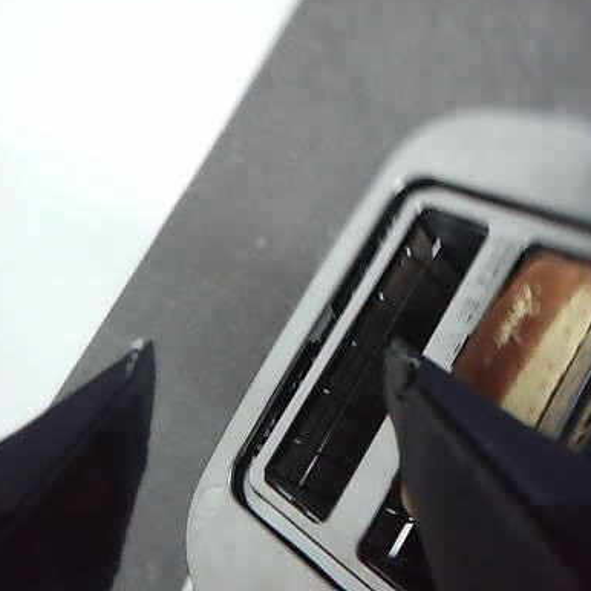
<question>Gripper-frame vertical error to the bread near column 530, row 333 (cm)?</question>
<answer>6.2 cm down</answer>
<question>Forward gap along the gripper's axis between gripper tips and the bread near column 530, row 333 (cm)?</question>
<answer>12.3 cm</answer>
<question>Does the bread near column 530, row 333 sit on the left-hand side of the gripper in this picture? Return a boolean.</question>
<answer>False</answer>
